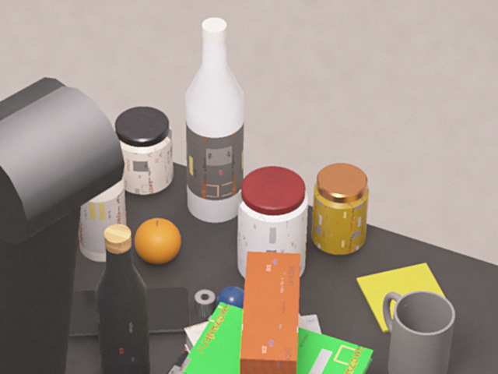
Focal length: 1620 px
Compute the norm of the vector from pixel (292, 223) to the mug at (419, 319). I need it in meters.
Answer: 0.20
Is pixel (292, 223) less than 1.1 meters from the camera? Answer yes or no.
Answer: No.
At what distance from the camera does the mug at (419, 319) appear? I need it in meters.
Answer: 1.98
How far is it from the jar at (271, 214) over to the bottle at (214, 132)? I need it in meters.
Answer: 0.15
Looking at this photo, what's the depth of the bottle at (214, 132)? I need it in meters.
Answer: 2.08
